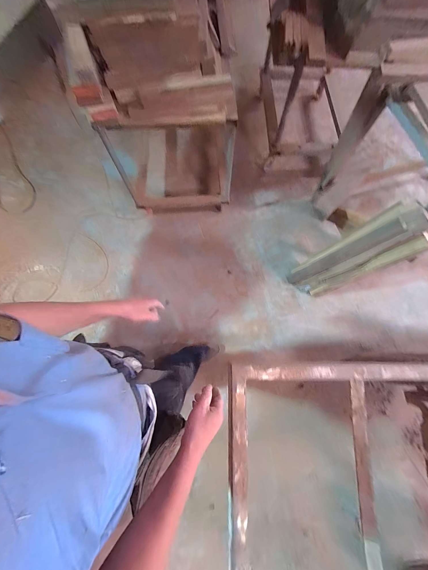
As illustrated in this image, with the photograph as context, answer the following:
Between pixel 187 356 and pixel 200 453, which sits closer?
pixel 200 453

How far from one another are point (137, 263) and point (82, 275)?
0.393 metres

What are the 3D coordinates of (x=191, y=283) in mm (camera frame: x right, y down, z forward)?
(-149, -10, 1422)

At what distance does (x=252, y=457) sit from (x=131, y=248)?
154.2 centimetres

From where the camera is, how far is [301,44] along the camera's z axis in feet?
3.041

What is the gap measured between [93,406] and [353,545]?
1507mm

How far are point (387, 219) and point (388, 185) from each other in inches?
40.54

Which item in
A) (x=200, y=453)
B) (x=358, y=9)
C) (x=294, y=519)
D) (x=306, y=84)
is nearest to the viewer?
(x=200, y=453)

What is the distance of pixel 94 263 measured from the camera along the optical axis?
59.21 inches

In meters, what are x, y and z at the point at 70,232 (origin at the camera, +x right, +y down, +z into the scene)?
(-1.084, -0.399, 1.585)

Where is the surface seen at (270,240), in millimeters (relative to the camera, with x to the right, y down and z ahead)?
(410, -321, 1449)

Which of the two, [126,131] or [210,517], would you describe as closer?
[210,517]

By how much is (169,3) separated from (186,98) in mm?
223

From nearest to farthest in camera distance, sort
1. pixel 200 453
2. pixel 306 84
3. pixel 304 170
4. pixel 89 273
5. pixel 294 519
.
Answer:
pixel 200 453, pixel 294 519, pixel 89 273, pixel 304 170, pixel 306 84

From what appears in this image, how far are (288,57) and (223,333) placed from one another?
1.508 meters

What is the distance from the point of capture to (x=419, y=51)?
72.2cm

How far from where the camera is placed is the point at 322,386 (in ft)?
4.005

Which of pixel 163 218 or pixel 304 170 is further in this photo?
pixel 304 170

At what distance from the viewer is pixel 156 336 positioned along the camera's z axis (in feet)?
4.247

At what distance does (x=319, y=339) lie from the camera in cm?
127.9

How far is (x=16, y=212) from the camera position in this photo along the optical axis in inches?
61.64

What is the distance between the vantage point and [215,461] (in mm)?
1273

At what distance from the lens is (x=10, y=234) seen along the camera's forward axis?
59.07 inches
